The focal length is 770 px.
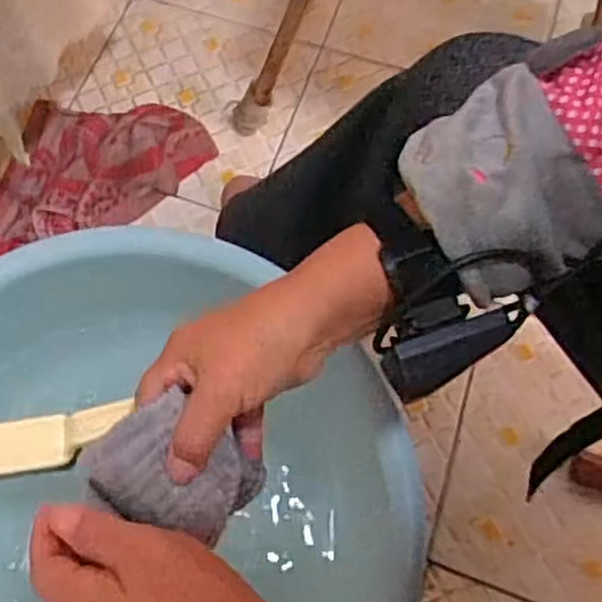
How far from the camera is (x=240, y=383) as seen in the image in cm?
41.6

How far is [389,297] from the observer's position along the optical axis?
42.6cm

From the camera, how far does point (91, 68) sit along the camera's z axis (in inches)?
40.34

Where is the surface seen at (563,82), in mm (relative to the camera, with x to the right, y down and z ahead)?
(136, -115, 407)

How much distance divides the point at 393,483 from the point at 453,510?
0.29m

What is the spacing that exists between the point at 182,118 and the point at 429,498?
55.0 cm

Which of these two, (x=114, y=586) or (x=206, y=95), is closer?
(x=114, y=586)

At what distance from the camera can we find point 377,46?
1084mm

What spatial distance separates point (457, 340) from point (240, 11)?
80.0cm

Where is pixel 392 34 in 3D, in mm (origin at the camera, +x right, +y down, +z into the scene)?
(133, -385, 1092)

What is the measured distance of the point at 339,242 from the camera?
0.43 meters

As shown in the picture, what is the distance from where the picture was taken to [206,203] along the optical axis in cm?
96.1

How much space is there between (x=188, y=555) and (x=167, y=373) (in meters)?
0.10

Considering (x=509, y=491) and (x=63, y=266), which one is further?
(x=509, y=491)

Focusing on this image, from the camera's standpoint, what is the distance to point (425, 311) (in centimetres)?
43.5

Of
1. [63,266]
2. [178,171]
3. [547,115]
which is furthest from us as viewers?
[178,171]

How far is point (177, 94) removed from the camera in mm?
1024

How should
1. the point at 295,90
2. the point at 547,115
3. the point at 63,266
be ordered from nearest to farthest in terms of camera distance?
the point at 547,115, the point at 63,266, the point at 295,90

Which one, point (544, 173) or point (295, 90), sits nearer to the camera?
point (544, 173)

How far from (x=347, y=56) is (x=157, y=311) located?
541mm

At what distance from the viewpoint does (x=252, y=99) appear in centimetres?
93.7

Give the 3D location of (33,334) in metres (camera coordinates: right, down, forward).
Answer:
(-0.235, 0.030, 0.663)

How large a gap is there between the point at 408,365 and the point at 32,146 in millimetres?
708
